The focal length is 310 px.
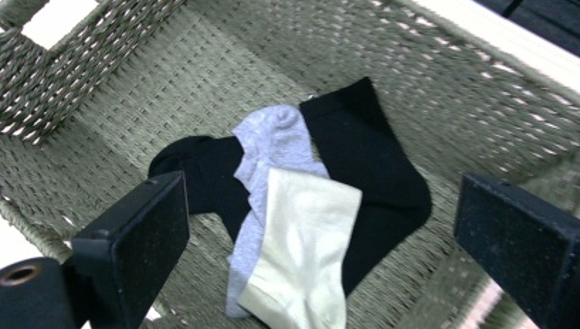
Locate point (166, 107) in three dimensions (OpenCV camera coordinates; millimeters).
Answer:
(-126, -59, 315)

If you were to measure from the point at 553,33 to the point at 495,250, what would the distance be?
4.241 feet

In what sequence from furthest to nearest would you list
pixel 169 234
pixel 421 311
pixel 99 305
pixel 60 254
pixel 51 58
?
pixel 51 58 > pixel 421 311 > pixel 60 254 > pixel 169 234 > pixel 99 305

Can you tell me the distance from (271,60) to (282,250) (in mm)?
192

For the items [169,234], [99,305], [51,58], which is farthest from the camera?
[51,58]

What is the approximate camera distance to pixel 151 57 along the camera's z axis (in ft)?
1.081

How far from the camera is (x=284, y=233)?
0.802 feet

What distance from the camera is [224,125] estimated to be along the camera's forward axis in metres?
0.307

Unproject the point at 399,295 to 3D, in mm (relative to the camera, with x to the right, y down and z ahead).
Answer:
(93, 112, 261)

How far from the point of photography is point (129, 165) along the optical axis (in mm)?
303

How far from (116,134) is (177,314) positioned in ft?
0.636

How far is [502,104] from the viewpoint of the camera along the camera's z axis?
0.209 m

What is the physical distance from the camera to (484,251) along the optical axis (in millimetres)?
86

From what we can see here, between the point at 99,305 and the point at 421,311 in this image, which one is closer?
the point at 99,305

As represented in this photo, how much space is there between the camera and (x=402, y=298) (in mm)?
260

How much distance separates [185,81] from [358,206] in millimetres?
215

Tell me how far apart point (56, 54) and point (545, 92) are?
368 mm

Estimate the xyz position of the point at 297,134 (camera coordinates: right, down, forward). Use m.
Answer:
(0.007, -0.028, 0.288)

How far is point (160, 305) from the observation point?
8.05 inches

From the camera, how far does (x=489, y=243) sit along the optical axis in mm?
84

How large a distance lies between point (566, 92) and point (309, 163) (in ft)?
0.595

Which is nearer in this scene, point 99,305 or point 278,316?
point 99,305

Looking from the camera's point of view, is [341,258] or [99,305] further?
[341,258]
